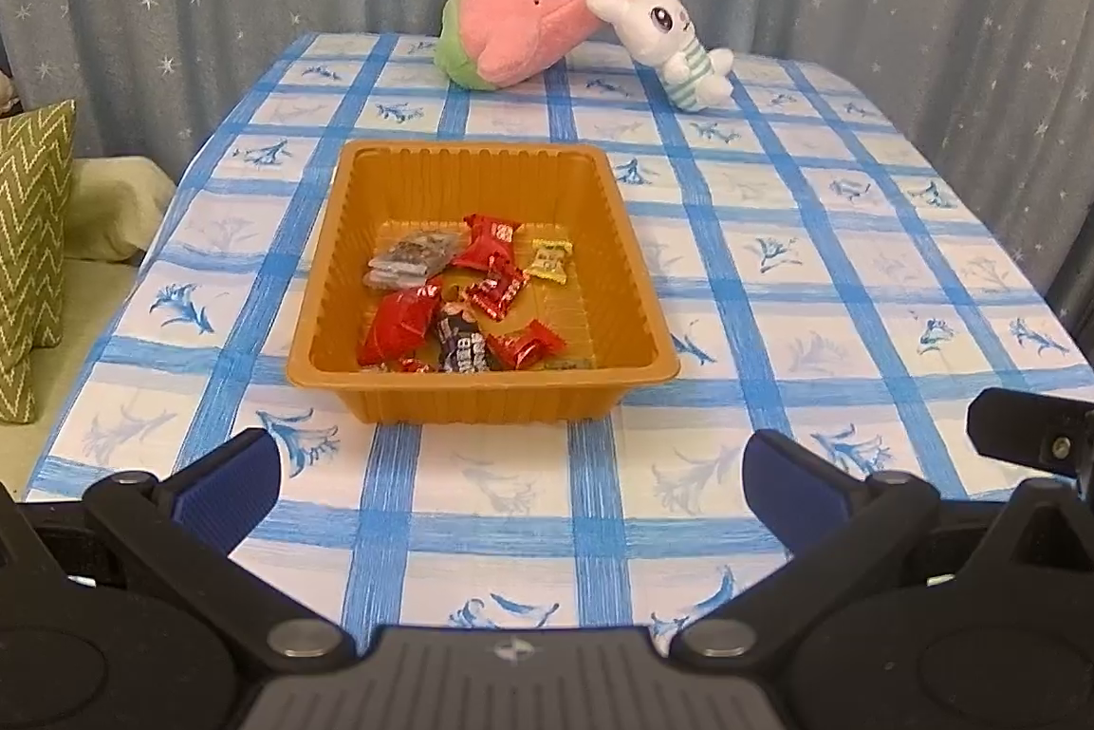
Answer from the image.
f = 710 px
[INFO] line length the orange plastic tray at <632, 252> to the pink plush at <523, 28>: 380 mm
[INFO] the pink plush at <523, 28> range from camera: 750 mm
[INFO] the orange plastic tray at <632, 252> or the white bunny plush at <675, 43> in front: The orange plastic tray
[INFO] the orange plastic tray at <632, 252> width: 217 mm
